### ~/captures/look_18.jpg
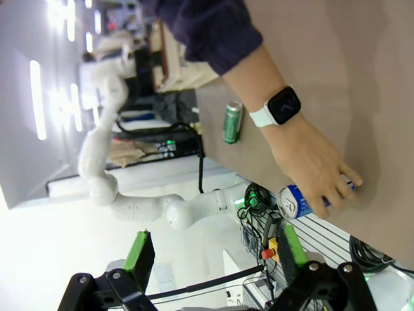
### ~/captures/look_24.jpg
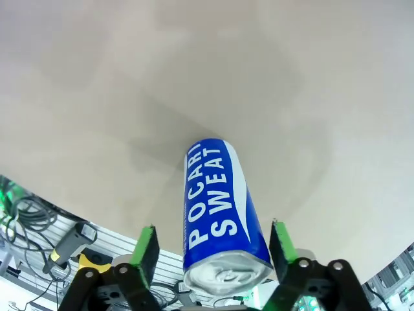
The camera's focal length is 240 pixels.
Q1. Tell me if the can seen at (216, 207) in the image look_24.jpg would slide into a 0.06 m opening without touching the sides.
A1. yes

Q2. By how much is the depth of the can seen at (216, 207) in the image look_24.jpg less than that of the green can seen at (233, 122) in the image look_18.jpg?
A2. 0.566 m

